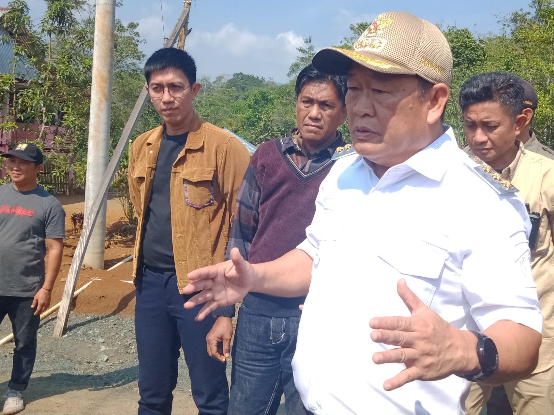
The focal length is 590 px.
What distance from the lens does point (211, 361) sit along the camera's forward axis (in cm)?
320

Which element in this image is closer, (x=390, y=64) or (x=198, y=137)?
(x=390, y=64)

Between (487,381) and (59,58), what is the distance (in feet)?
49.7

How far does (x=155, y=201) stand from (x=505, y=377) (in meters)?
2.39

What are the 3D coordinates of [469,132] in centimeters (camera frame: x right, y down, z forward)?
(108, -42, 319)

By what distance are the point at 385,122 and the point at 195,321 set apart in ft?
5.94

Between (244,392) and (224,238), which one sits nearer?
(244,392)

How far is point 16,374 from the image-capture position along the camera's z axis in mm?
4622

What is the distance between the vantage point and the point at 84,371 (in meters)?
5.53

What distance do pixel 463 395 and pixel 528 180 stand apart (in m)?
1.77

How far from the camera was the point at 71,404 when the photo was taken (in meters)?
4.72

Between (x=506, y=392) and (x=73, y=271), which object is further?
(x=73, y=271)

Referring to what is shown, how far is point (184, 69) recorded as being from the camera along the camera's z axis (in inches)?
132

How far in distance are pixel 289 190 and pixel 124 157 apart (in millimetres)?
11738

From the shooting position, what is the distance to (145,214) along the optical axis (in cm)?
341

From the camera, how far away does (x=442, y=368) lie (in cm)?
128

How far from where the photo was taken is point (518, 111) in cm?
307

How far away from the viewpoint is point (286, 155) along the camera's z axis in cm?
304

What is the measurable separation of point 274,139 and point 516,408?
73.2 inches

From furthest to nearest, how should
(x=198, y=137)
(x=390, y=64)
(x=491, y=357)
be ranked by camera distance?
(x=198, y=137)
(x=390, y=64)
(x=491, y=357)

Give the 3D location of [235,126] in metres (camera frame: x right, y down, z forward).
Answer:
(-2.48, -4.93, 35.78)

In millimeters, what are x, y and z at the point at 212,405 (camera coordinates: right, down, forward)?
(-338, 1055, 3223)

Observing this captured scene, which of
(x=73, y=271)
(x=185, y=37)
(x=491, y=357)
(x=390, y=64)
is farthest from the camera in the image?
(x=185, y=37)
